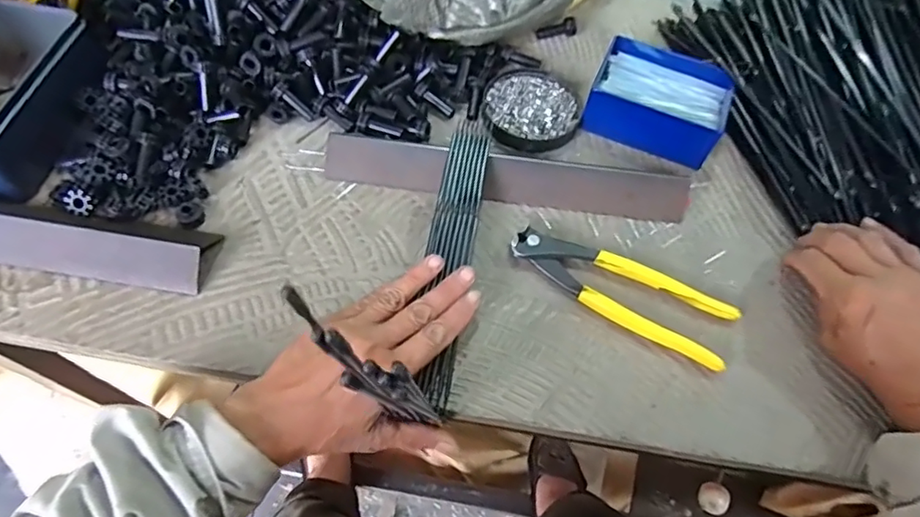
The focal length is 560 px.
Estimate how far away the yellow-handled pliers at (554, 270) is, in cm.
39.6
